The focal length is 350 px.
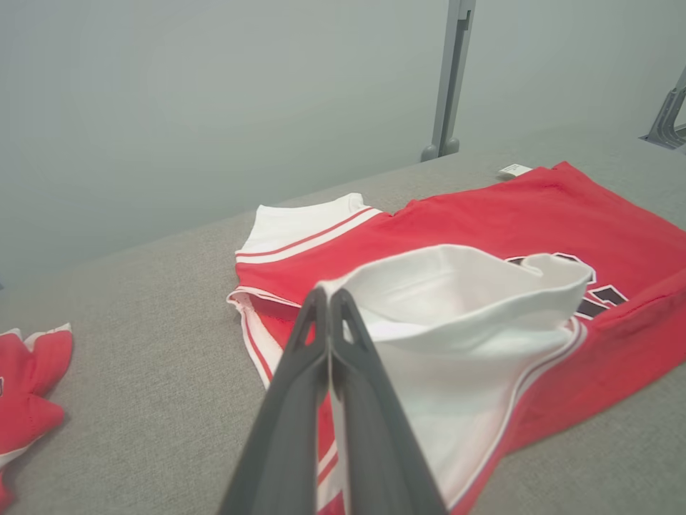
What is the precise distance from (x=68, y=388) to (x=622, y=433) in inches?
14.51

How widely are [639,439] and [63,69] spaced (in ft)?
2.443

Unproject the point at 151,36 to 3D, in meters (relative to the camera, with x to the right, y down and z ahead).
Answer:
(-0.280, -0.324, 0.510)

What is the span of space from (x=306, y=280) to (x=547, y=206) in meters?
0.265

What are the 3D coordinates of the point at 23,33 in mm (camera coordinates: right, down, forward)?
(-424, -299, 445)

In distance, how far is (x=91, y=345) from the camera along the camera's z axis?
27.0cm

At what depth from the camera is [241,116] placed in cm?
63.0

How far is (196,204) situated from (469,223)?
1.759 feet

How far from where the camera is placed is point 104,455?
7.97 inches

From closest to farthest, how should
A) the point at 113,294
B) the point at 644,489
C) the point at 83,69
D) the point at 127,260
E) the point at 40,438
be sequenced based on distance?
1. the point at 644,489
2. the point at 40,438
3. the point at 113,294
4. the point at 127,260
5. the point at 83,69

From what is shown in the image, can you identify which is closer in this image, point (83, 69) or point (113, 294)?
point (113, 294)

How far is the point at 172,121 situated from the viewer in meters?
0.586

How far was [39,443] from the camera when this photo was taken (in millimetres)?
208

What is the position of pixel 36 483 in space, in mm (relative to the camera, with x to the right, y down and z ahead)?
(-183, 134, 190)

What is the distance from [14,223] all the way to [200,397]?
0.585 m

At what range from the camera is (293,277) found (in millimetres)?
301

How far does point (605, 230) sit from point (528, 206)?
72 mm

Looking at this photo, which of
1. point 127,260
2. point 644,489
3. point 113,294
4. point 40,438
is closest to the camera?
point 644,489

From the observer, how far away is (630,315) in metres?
0.255

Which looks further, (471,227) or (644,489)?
(471,227)

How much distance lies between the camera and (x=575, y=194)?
1.272 ft

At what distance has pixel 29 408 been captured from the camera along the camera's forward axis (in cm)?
20.7
